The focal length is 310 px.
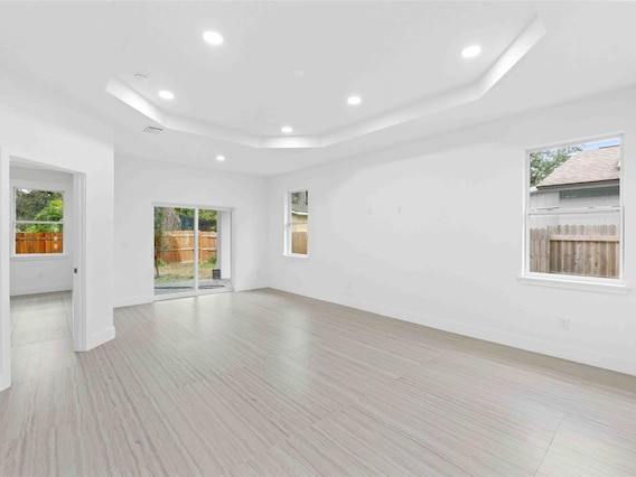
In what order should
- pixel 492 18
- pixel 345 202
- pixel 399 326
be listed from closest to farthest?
1. pixel 492 18
2. pixel 399 326
3. pixel 345 202

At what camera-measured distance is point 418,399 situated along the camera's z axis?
263 centimetres

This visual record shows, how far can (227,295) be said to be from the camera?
717cm

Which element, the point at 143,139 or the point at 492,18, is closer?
the point at 492,18

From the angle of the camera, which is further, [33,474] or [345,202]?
[345,202]

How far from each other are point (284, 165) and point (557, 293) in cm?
521

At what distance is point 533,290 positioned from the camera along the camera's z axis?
12.0 feet

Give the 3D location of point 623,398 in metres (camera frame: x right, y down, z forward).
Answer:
(2.60, 1.36, 2.58)

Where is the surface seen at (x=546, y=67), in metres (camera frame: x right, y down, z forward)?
(2.03, -1.51, 2.71)

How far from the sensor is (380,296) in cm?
547

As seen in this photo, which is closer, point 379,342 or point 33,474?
point 33,474

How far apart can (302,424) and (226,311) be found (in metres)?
3.66

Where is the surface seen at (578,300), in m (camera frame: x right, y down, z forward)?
(2.85, 0.68, 3.32)

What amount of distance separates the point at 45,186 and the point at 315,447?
27.5 feet

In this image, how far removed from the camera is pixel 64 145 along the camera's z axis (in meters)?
3.54

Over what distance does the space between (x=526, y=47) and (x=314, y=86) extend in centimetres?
205

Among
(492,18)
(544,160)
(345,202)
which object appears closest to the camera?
(492,18)

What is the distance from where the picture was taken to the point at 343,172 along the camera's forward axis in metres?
6.20

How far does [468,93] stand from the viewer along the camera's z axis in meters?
3.44

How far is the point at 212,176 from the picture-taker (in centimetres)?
721

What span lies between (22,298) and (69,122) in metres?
5.25

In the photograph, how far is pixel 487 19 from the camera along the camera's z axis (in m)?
2.37

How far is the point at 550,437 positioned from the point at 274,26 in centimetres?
365
